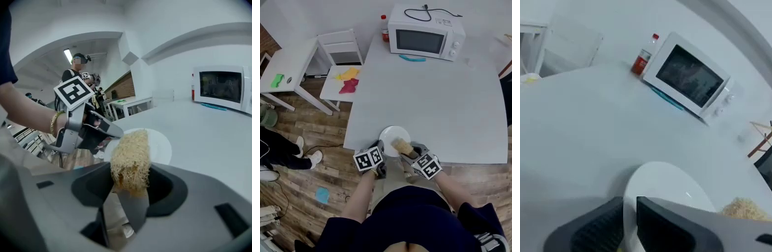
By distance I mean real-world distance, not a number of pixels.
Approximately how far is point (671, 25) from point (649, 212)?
1119 millimetres

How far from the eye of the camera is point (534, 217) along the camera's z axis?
6.6 centimetres

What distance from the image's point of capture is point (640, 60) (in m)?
0.669

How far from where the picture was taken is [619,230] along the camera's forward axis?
8.6cm

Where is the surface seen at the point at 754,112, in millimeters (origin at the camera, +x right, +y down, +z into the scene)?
(1002, -127, 1125)

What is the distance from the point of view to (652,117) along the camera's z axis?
0.336 meters

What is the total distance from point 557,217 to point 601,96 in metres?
0.233

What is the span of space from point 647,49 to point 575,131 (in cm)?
64.8

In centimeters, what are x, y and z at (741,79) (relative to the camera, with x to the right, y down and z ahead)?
(79.1, -38.0, 101.4)

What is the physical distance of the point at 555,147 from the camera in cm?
12.0

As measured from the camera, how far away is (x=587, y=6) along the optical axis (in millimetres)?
790

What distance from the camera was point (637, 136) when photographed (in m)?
0.227

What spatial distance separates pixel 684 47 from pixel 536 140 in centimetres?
60.0

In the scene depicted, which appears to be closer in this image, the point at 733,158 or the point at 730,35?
the point at 733,158

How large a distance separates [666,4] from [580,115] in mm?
1077

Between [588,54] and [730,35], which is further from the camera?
[730,35]

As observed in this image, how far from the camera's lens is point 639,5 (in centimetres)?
80.7

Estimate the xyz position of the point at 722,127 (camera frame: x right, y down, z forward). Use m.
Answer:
(0.694, 0.009, 1.192)

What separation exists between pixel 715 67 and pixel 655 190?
0.596 meters

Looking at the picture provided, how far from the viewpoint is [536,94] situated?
157 millimetres

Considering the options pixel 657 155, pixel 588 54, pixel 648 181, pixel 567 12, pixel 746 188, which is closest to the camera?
pixel 648 181

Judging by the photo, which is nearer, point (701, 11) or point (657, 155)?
point (657, 155)

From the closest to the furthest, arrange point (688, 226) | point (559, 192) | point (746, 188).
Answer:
point (688, 226), point (559, 192), point (746, 188)
